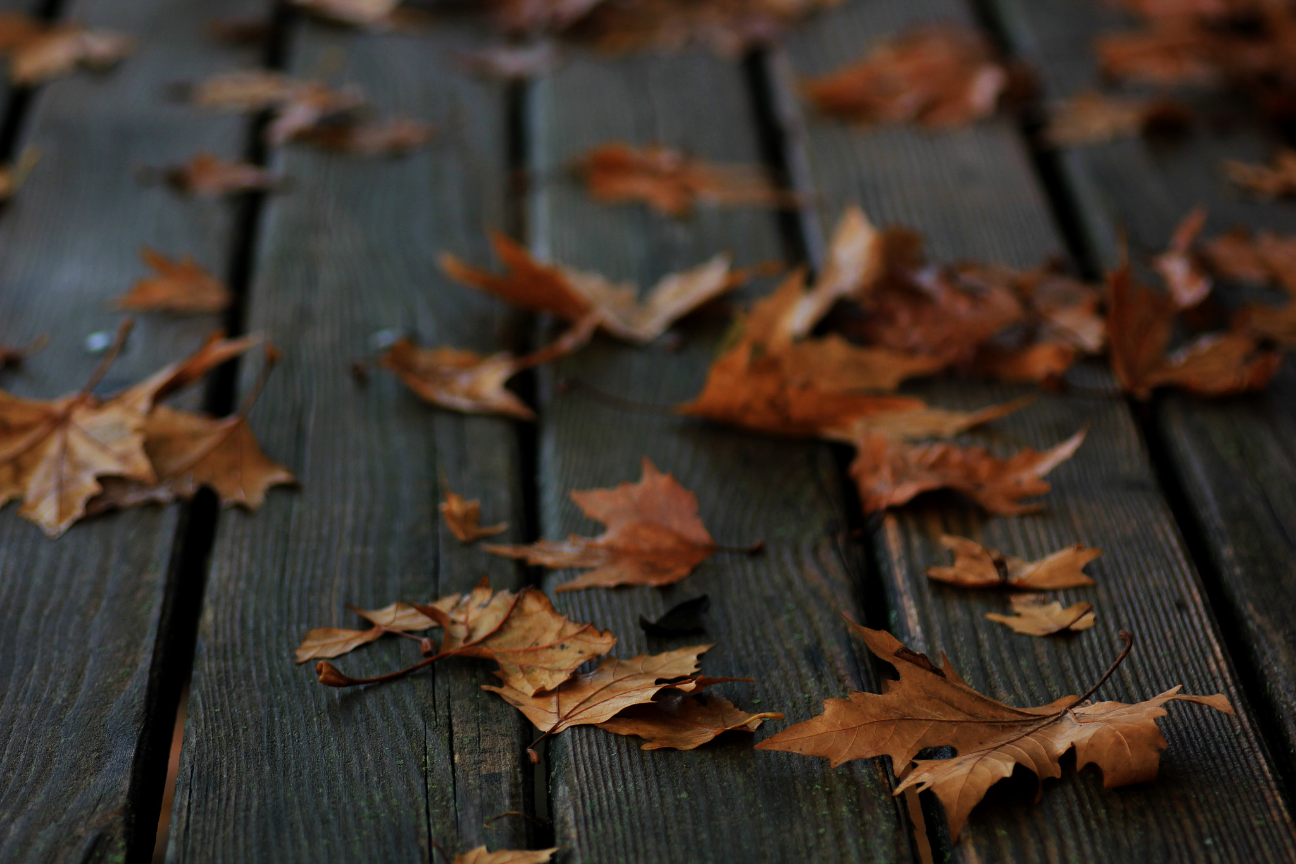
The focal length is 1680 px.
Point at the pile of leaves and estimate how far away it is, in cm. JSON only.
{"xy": [550, 669], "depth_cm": 63.7}
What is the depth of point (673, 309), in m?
0.844
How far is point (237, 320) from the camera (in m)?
0.839
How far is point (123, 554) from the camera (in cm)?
69.4
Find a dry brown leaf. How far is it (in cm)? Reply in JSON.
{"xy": [978, 730], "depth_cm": 60.9}
